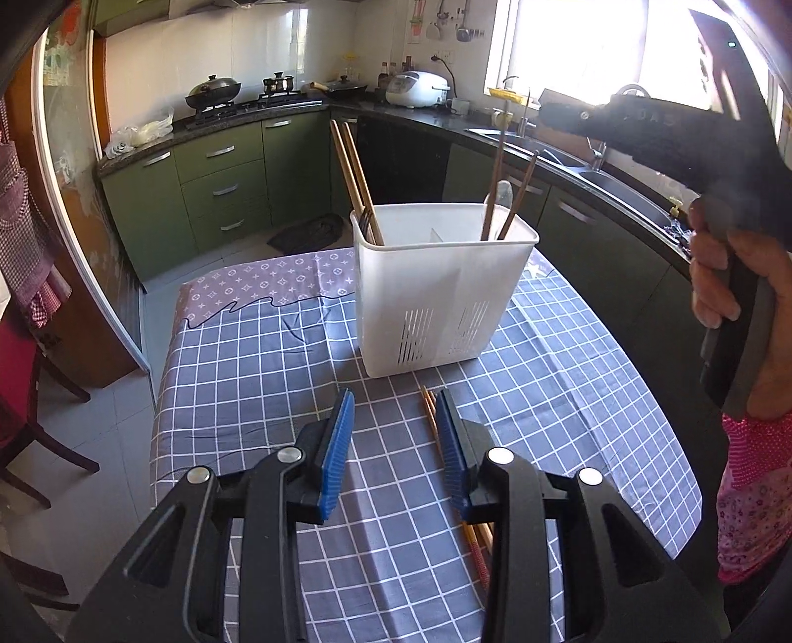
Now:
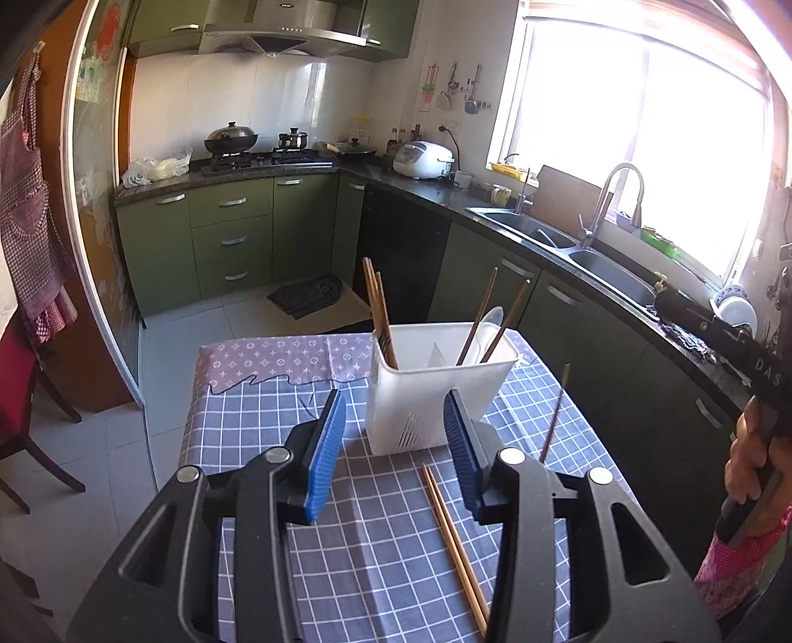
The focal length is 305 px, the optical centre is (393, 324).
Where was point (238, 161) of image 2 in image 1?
[223, 112]
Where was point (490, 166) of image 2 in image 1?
[489, 91]
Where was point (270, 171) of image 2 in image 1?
[256, 116]
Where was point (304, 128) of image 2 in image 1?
[290, 73]
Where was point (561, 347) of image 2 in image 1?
[577, 269]
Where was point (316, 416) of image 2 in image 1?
[301, 337]
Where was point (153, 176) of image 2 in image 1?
[136, 142]
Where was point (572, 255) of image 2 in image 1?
[583, 174]
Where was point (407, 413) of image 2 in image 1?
[404, 312]
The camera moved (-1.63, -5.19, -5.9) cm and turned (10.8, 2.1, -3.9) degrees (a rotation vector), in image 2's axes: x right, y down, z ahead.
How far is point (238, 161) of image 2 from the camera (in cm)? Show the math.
In image 1: (223, 112)
Lens distortion: too large to triangulate
Depth by eye ≈ 141.8 cm
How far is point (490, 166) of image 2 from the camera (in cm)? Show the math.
In image 1: (489, 91)
Lens distortion: too large to triangulate
Depth by eye ≈ 144.6 cm
